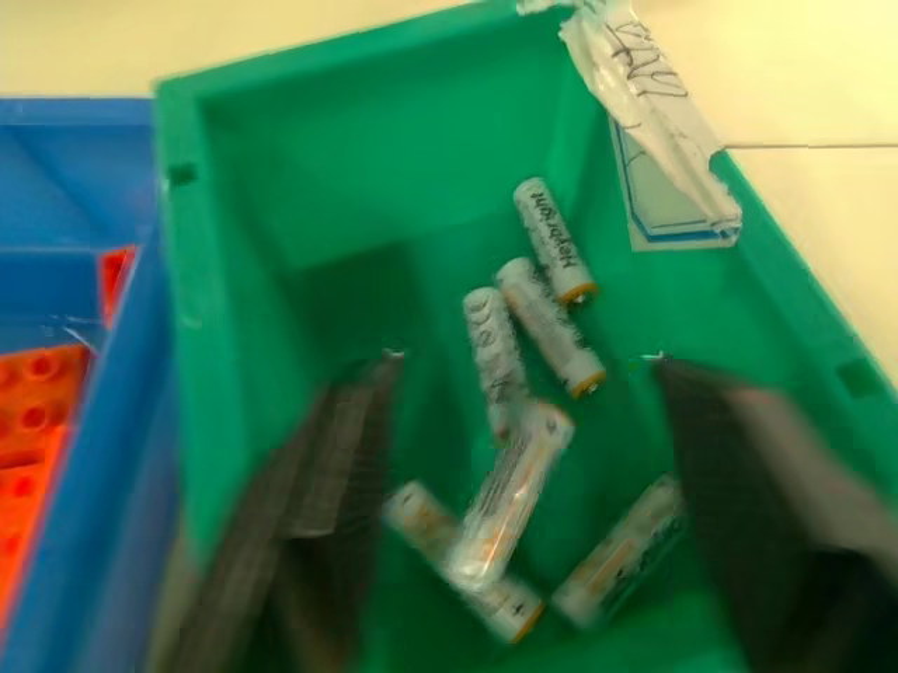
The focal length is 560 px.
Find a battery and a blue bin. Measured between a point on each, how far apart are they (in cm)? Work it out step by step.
Battery: pixel (543, 318), depth: about 19.4 cm
Blue bin: pixel (76, 157), depth: about 17.8 cm
Difference in the image plane: about 16.3 cm
Depth difference = 19.4 - 17.8 = 1.6 cm
Total distance = sqrt(difference in the image plane^2 + depth difference^2) = sqrt(16.3^2 + 1.6^2) = 16.4 cm
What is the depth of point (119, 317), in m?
0.133
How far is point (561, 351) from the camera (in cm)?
18.8
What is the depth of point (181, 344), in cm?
11.2
